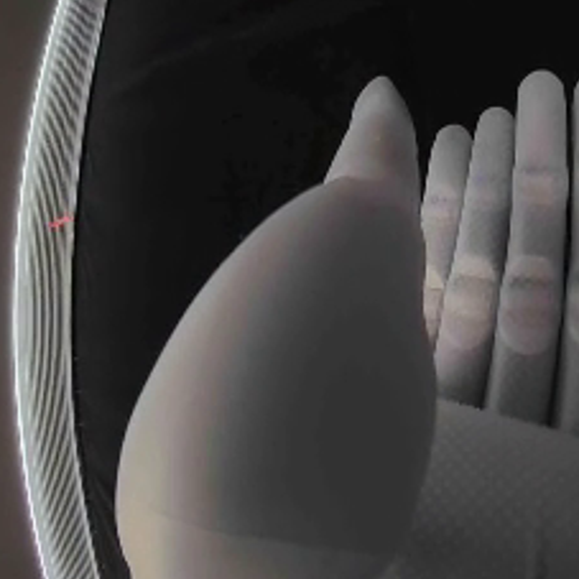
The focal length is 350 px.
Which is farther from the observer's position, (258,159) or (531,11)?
(258,159)

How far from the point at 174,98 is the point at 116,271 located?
18.51 inches

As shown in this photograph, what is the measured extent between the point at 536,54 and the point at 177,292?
89.7 centimetres

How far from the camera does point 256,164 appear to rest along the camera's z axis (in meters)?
0.738

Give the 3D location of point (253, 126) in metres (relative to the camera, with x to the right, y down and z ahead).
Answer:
(-0.087, -0.293, 0.747)

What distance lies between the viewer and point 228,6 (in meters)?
0.825

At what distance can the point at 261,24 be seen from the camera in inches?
29.57

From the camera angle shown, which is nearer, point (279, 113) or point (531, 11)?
point (531, 11)

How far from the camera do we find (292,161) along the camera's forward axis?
2.244 feet

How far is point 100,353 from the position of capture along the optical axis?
110.5cm

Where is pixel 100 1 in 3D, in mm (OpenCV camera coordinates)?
(-926, -1005, 1264)

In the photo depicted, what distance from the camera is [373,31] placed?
590 mm

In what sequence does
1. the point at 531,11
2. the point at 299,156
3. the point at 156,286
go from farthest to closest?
the point at 156,286
the point at 299,156
the point at 531,11

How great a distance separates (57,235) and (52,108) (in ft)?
1.314

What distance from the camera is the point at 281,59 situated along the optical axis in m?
0.710

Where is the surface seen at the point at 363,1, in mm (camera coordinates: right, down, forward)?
(141, -481, 603)

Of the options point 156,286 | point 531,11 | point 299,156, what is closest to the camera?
point 531,11

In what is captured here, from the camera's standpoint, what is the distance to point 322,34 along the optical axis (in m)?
0.654

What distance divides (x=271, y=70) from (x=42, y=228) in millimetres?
1000

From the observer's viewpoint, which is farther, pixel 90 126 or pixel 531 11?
pixel 90 126

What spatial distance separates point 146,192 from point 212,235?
0.323m

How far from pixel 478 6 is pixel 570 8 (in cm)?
17.4

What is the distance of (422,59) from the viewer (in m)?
0.537
